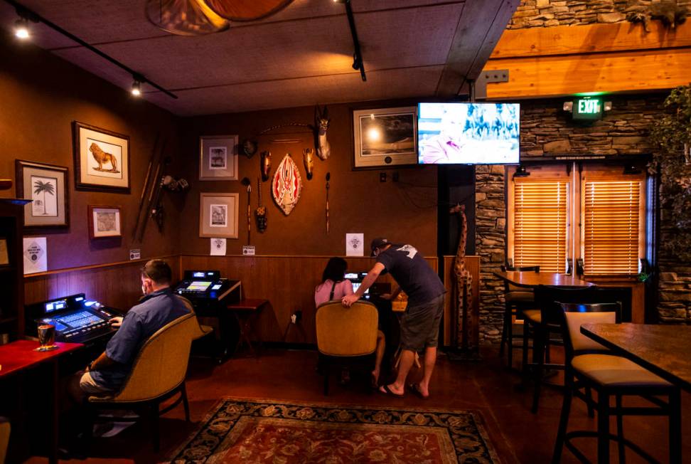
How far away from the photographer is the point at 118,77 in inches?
151

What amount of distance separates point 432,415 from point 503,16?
11.1 feet

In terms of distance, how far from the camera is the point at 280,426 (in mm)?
2955

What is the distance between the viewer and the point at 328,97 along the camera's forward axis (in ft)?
15.2

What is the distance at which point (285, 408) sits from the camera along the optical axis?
3.26 m

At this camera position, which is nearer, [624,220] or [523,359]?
[523,359]

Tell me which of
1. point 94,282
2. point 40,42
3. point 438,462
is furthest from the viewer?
point 94,282

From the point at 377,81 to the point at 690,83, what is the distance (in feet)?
14.4

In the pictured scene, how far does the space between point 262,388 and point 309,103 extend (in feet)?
11.7

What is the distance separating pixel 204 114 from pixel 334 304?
360 cm

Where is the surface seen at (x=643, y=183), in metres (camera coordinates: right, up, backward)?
(4.43, 0.71, -5.29)

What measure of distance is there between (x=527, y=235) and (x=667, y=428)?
289 centimetres

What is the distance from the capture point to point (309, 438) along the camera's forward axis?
2.79m

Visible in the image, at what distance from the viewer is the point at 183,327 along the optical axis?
2.58 m

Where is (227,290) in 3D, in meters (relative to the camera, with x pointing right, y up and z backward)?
(-1.52, -0.75, -4.57)

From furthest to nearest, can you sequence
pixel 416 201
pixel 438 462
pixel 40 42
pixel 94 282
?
1. pixel 416 201
2. pixel 94 282
3. pixel 40 42
4. pixel 438 462

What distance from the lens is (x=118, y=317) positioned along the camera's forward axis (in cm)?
323

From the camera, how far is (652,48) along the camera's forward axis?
498 cm

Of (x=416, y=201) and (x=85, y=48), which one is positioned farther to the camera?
(x=416, y=201)

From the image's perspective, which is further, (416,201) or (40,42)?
(416,201)

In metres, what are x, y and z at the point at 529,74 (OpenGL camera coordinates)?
(2.62, 2.25, -5.07)

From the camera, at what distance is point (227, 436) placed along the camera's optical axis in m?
2.82

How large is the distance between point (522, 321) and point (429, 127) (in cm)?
358
